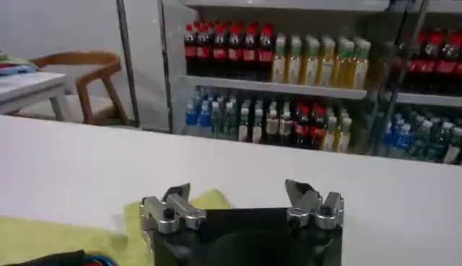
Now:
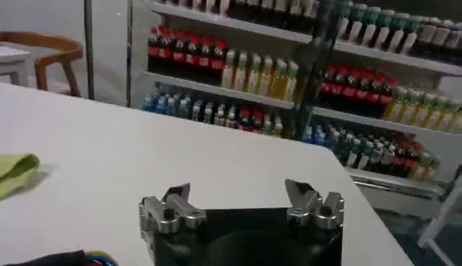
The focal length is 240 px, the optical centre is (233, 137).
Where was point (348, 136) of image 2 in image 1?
[445, 125]
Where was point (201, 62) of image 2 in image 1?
[246, 56]
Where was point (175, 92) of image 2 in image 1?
[219, 94]
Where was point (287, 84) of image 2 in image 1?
[356, 69]
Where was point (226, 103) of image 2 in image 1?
[278, 100]
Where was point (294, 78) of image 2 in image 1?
[365, 59]
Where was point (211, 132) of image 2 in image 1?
[285, 160]
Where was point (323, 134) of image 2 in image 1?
[407, 126]
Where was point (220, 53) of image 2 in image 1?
[268, 42]
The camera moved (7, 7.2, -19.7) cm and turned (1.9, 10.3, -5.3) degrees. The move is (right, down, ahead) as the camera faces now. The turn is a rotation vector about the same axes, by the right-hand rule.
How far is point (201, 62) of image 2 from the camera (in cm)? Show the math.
Same point in image 1: (246, 56)
Lens distortion: small
With the camera's turn undone = (246, 56) rotated by (-1.9, -10.3, 5.3) degrees = (210, 64)
Disparity in x = 210 - 201 = 9 px, too small to triangulate
Depth ≈ 132.0 cm
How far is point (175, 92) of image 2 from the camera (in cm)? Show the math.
Same point in image 1: (219, 94)
Lens distortion: small
With the camera's turn undone = (219, 94) rotated by (-1.9, -10.3, 5.3) degrees = (179, 98)
Disparity in y = 98 - 92 = 6 px, too small to triangulate
Depth ≈ 156.4 cm
